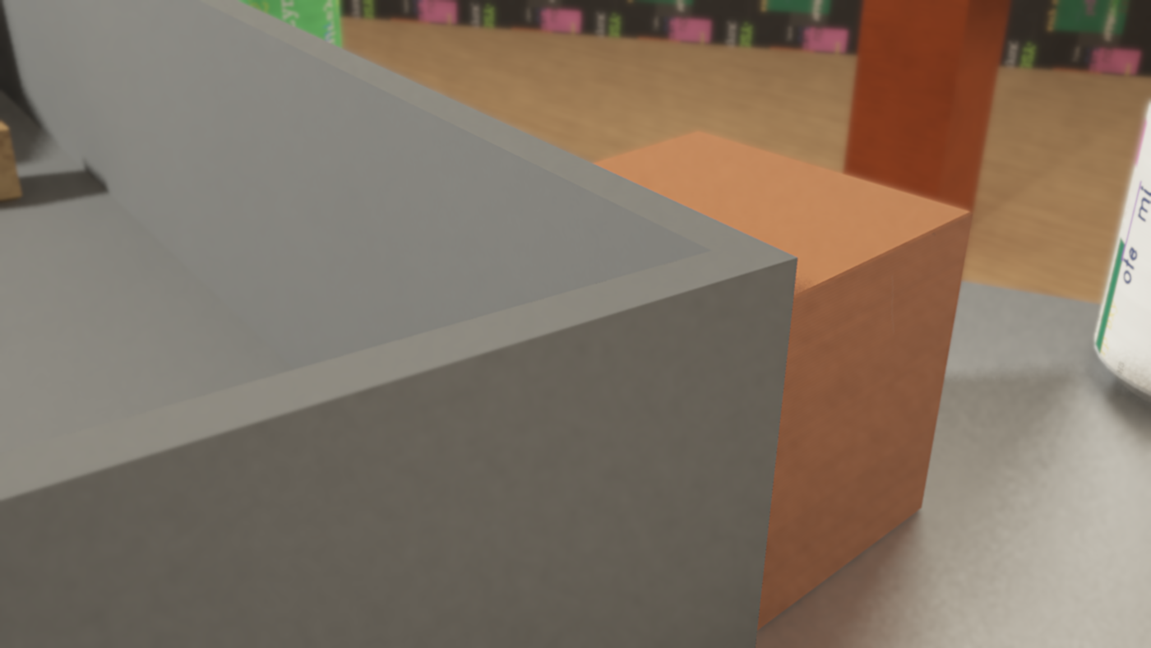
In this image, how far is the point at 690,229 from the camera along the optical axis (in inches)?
5.52

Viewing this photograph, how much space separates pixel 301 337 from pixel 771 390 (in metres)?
0.136

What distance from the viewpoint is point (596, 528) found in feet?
0.428

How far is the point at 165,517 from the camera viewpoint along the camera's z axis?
9.8cm

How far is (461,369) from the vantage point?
11.1cm

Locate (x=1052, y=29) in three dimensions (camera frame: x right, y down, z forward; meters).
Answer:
(1.171, -0.723, 2.960)

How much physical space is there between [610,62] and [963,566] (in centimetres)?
287.0

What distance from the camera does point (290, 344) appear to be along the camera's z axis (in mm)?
256

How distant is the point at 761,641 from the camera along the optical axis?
7.40 inches

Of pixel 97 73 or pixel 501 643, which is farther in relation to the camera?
pixel 97 73

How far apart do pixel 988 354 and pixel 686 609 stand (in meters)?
0.157

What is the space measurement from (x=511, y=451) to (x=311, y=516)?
21 mm

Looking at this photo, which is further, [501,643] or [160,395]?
[160,395]

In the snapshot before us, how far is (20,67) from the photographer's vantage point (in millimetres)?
407

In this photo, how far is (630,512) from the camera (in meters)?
0.133

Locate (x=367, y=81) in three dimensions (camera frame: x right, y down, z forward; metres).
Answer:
(-0.034, -0.039, 0.196)

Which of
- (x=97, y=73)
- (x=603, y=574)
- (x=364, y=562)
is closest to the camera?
(x=364, y=562)

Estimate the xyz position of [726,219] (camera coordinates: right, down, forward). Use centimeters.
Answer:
(2.4, -1.6, 18.9)

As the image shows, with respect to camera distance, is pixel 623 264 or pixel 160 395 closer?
pixel 623 264

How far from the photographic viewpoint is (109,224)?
1.079ft

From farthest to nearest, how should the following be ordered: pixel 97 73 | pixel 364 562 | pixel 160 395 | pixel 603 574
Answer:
1. pixel 97 73
2. pixel 160 395
3. pixel 603 574
4. pixel 364 562

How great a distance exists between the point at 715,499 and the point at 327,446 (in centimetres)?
5.3

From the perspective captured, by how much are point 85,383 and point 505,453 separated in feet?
0.534
